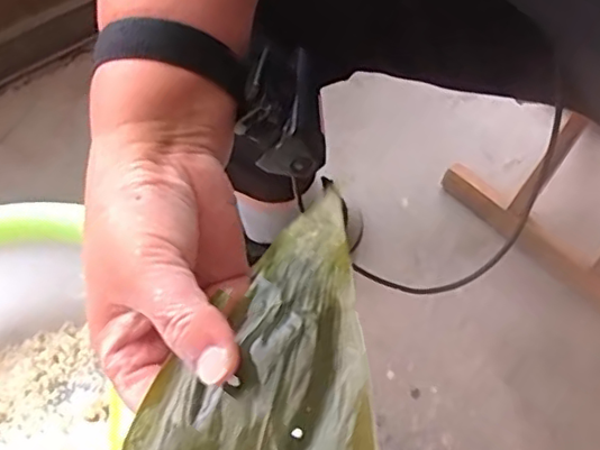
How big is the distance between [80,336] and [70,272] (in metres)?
0.059

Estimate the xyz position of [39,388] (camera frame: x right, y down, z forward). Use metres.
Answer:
(-0.202, 0.127, 0.530)

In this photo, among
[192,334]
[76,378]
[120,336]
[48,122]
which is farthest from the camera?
[48,122]

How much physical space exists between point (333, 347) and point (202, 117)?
0.410ft

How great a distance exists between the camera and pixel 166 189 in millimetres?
277

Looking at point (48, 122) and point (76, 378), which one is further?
point (48, 122)

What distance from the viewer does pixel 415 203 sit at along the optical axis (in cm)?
83.5

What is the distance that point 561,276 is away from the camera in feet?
2.551

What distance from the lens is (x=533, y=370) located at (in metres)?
0.741

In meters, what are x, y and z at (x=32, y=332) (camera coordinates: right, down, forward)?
(-0.217, 0.087, 0.552)

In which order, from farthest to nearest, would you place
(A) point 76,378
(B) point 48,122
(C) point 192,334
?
(B) point 48,122 → (A) point 76,378 → (C) point 192,334

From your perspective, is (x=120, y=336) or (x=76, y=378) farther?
(x=76, y=378)

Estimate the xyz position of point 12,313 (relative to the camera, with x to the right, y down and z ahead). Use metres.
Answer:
(-0.227, 0.069, 0.537)

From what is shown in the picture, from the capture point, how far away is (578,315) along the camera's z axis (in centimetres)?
75.8

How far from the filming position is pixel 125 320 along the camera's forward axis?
27.5cm

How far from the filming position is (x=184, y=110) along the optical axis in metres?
0.302

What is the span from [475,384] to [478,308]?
0.089 m

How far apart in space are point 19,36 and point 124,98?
735 millimetres

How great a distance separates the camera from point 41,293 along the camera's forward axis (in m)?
0.531

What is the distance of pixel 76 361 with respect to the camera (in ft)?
1.778

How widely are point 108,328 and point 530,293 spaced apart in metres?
0.612

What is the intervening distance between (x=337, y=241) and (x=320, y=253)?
11 mm
